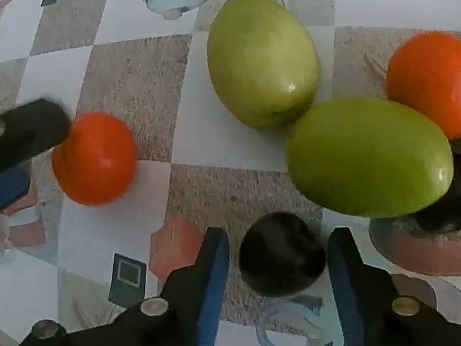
Q: Give me the width of the small dark plum at <283, 253>, please. Reply in plain English.
A: Somewhere near 28 mm.
